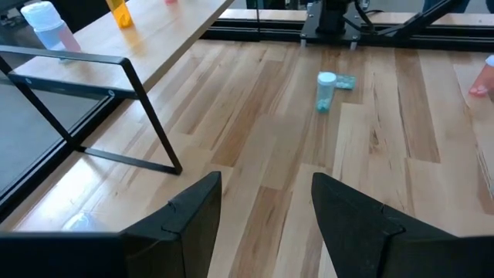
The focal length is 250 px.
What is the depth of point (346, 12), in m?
0.531
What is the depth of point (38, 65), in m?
0.308
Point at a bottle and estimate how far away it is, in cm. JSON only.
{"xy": [52, 31], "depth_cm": 28.5}
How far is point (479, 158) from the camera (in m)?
0.323
